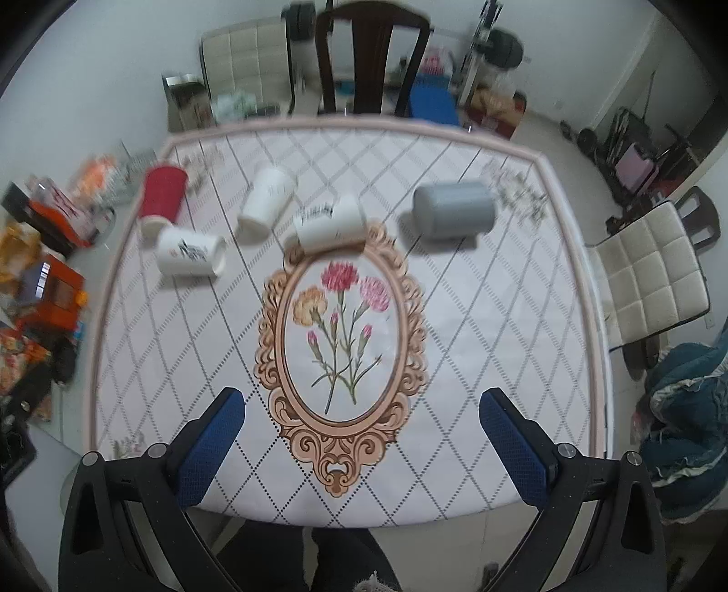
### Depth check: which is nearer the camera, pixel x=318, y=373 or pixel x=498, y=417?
Pixel x=498, y=417

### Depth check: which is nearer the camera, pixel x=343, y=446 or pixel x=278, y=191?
Pixel x=343, y=446

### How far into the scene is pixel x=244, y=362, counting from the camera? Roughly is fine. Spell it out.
Thirty-three centimetres

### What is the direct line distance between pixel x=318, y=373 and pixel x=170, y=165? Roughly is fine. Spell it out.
Forty-two centimetres

